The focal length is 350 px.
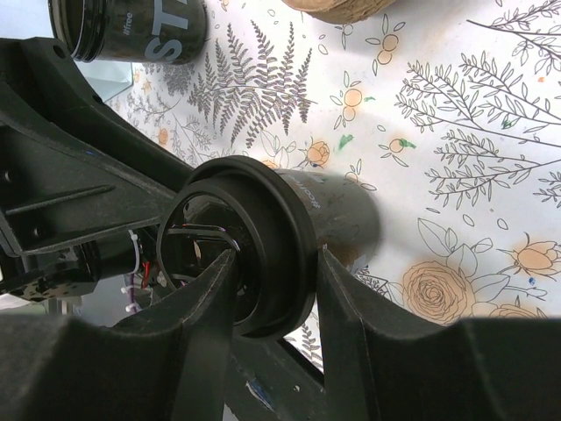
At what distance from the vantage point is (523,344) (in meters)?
0.03

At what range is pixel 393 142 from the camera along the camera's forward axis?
203mm

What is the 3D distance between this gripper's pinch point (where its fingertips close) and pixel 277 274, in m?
0.02

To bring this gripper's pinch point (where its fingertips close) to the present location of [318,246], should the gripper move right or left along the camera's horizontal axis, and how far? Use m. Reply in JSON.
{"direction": "right", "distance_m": 0.019}

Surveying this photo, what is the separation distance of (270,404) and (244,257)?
0.24m

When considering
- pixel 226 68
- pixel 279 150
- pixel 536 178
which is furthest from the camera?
pixel 226 68

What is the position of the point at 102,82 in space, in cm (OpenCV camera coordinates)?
(-22.3, -16.4, 42.7)

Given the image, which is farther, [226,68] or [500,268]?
[226,68]

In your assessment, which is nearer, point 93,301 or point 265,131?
point 265,131

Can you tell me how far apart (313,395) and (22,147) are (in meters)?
0.26

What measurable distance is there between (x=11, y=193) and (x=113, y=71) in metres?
0.31

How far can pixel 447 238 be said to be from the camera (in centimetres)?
18.9

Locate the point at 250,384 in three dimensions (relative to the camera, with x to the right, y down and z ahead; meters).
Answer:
(-0.030, 0.165, 0.333)

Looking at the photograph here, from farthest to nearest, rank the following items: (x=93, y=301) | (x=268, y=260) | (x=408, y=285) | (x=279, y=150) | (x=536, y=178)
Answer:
(x=93, y=301) > (x=279, y=150) > (x=408, y=285) > (x=536, y=178) > (x=268, y=260)

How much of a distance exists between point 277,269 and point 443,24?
0.502 feet

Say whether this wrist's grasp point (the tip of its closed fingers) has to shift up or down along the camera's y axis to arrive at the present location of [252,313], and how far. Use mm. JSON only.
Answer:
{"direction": "down", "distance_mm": 20}

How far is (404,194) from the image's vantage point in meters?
0.20

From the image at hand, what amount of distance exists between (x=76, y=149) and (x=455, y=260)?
0.660 feet

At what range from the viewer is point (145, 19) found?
260 millimetres

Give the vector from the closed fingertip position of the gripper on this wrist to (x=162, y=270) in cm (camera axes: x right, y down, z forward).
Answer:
(-5.8, 0.9, 2.2)

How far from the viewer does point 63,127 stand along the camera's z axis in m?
0.20

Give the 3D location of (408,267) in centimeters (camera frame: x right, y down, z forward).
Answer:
(7.7, 3.2, 20.7)

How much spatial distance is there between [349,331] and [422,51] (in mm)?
170

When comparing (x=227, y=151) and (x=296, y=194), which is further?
(x=227, y=151)

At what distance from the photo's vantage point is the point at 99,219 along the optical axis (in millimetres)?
176

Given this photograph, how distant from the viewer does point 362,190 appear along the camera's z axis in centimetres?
22.0

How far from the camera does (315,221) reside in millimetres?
159
